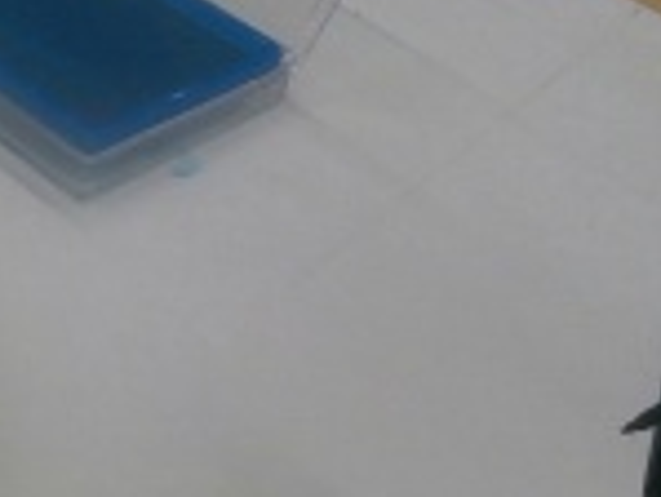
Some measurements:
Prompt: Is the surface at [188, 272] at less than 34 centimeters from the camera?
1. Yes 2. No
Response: 1

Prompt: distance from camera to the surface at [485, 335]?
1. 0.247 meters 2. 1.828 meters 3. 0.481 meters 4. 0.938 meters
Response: 1

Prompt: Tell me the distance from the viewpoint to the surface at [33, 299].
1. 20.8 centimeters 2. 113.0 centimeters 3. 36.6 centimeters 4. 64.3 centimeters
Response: 1

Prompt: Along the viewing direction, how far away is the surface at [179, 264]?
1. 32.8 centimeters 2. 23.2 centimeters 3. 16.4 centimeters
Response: 2

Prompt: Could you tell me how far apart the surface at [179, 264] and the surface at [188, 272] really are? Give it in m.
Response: 0.004 meters.

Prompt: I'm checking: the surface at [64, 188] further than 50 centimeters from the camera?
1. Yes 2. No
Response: 2

